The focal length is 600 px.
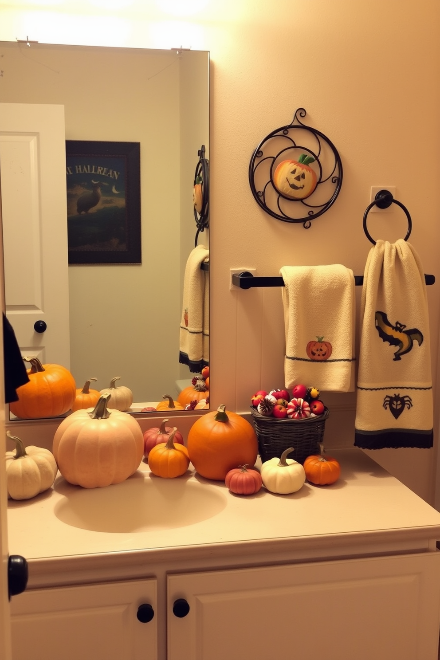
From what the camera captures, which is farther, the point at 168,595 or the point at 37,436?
the point at 37,436

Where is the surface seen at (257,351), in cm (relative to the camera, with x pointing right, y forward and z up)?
(11, 171, -6)

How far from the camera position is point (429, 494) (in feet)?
6.13

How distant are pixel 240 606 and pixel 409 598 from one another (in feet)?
1.23

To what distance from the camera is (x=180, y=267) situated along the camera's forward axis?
162 cm

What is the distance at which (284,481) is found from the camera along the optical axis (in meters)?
1.40

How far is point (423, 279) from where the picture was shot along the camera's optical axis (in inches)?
63.3

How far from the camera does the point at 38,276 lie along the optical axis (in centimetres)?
154

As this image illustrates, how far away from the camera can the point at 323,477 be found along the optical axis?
4.80 feet

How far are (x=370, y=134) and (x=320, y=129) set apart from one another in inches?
5.8

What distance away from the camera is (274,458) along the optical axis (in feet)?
4.83

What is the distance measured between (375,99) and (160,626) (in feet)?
4.69

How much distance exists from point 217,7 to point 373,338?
948mm

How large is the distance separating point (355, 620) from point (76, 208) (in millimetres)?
1163

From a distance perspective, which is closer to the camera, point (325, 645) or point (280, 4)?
point (325, 645)

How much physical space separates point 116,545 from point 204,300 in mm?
707

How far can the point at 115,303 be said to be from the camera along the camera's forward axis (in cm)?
160

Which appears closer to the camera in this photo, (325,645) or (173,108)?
(325,645)

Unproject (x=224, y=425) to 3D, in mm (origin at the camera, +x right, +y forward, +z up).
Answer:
(12, 1491, -237)

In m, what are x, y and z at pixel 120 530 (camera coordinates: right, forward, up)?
(-0.23, 1.39, -0.46)

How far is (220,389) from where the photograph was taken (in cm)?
171
